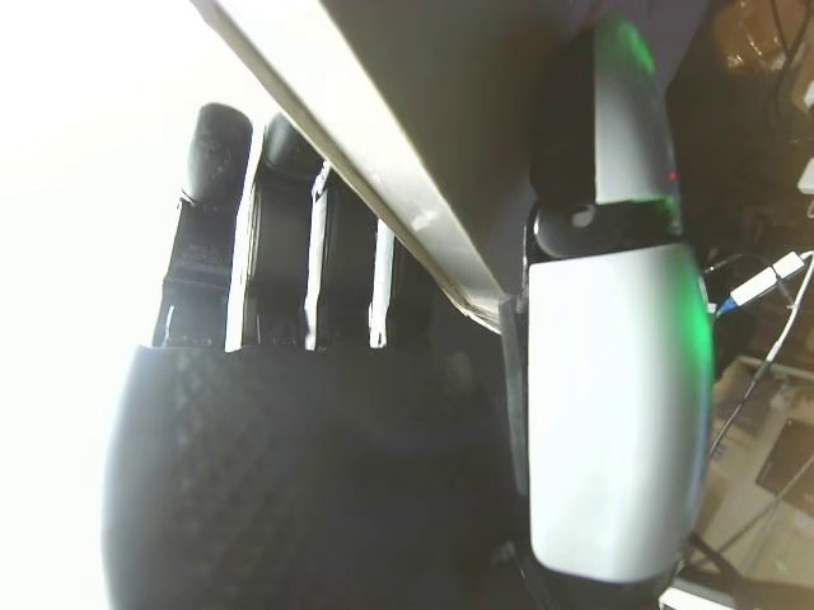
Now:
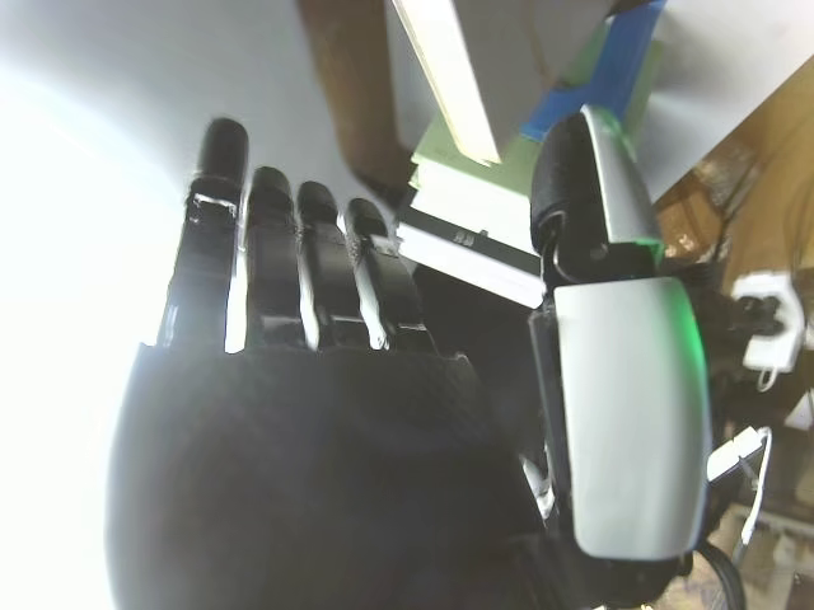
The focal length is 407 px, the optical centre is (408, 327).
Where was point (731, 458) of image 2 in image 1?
[770, 279]
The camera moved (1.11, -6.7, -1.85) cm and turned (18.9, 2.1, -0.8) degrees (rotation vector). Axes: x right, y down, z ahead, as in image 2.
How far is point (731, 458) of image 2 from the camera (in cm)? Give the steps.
In image 1: (770, 279)
Lens distortion: too large to triangulate
Depth ≈ 55.0 cm
